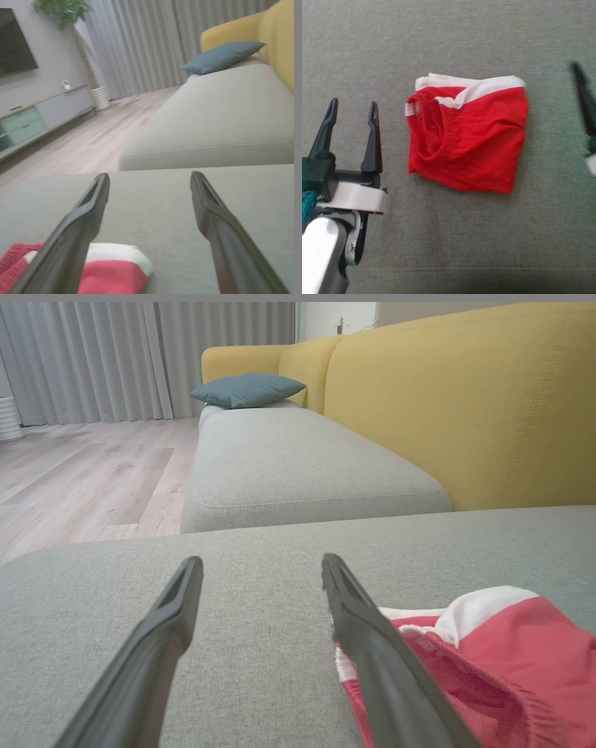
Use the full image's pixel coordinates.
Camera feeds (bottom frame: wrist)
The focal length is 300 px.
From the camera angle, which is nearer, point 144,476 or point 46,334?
point 144,476

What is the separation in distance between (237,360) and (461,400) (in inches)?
90.90

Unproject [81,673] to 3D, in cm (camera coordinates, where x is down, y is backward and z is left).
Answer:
(10.8, -19.5, 15.7)

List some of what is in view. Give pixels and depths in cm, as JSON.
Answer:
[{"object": "pillow", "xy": [246, 388], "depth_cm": 156.2}, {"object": "backrest", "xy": [485, 407], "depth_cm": 63.1}]

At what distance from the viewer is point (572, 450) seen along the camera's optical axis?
58.9cm

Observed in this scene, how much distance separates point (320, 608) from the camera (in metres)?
0.262

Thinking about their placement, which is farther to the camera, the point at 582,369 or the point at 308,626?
the point at 582,369

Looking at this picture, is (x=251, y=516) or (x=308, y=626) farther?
(x=251, y=516)

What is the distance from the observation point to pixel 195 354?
3183 millimetres

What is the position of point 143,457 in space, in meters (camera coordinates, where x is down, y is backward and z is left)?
(-0.472, -1.986, 1.059)

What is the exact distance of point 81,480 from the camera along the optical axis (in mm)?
1575

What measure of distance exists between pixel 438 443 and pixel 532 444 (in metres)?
0.203

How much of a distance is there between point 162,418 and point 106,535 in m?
2.717

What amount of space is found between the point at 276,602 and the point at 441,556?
19.3 cm

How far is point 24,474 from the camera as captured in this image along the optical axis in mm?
1642

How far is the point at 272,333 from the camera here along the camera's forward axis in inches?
129.48

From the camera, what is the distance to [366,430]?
1.108 m

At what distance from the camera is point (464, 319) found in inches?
28.49
